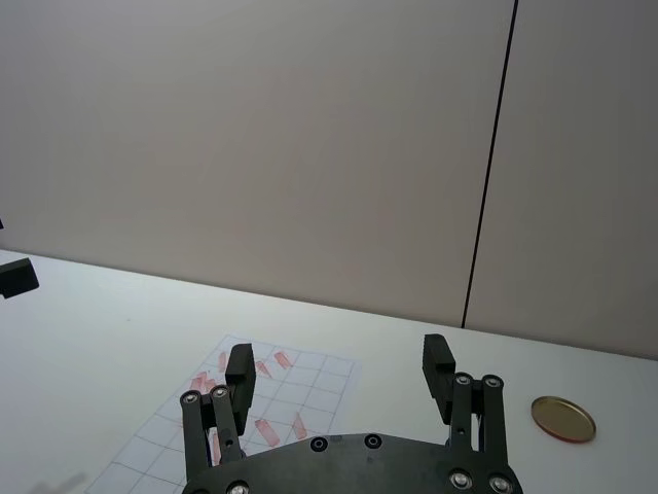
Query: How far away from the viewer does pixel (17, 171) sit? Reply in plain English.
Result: Along the camera's viewing axis, pixel (17, 171) is 76.9 centimeters out.
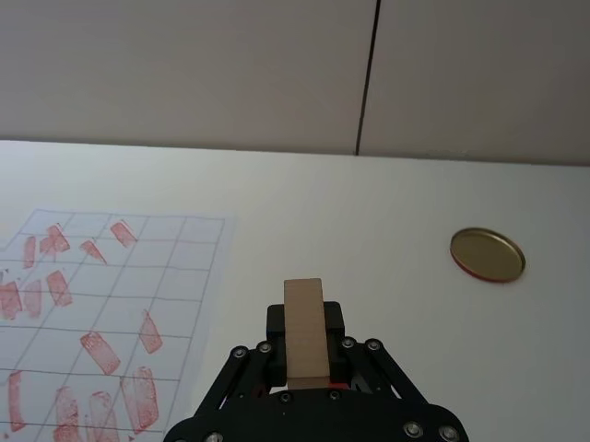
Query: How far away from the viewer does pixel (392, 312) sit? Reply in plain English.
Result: Along the camera's viewing axis, pixel (392, 312) is 29.8 centimeters out.
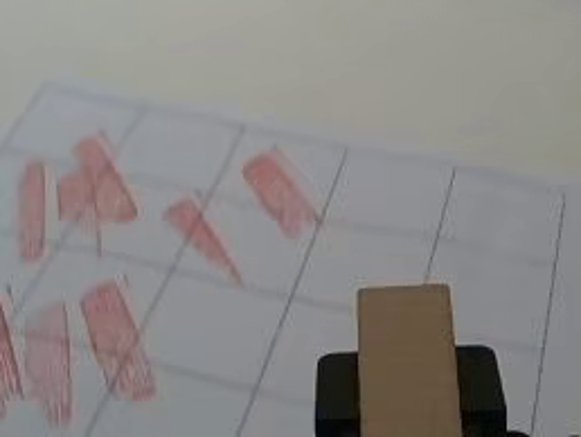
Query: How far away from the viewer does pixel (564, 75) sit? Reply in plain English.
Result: Along the camera's viewing axis, pixel (564, 75) is 32.9 centimeters out.
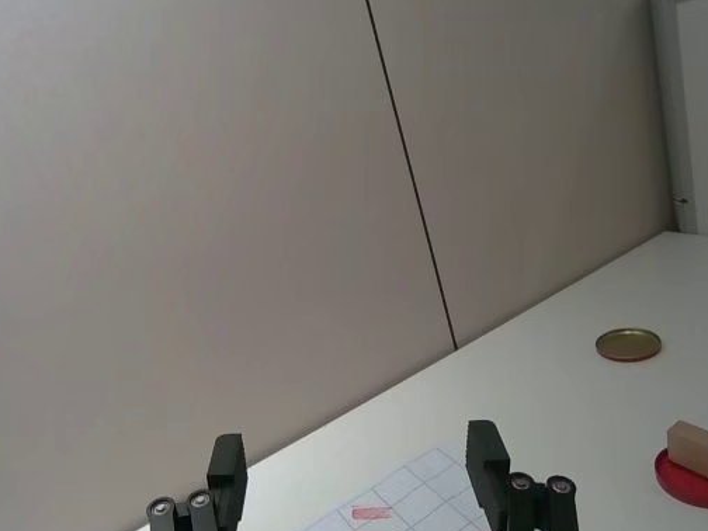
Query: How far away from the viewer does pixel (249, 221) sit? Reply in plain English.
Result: Along the camera's viewing axis, pixel (249, 221) is 56.8 centimeters out.
